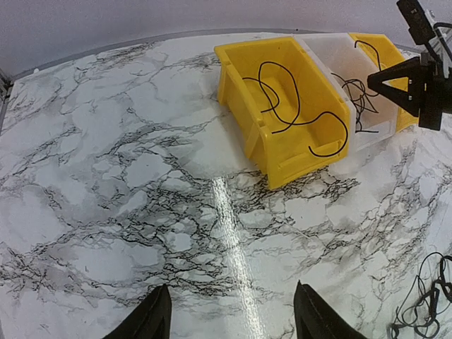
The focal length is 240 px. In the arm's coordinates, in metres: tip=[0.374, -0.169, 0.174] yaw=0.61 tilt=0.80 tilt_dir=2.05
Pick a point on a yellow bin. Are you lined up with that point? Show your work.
Yellow bin: at (244, 56)
Where the gripper would land if it went straight down: (213, 276)
Gap right in the image ≈ 0.033 m
Gap up in the image ≈ 0.265 m
Image right, in the arm's axes = (cos(yaw), sin(yaw)) = (cos(0.61), sin(0.61)) = (0.820, 0.573)
Image up, in the arm's axes = (-sin(yaw), cos(yaw)) = (-0.573, 0.820)
Move = gap right * image right + gap up * image up = 0.033 * (0.820, 0.573) + 0.265 * (-0.573, 0.820) = (-0.125, 0.236) m
Goal = tip + move = (0.374, -0.169) + (-0.125, 0.236) = (0.249, 0.067) m
Length of the move = sqrt((-0.125)^2 + 0.236^2) = 0.267 m
Lined up (within 0.02 m)? 0.267 >= 0.02, so no
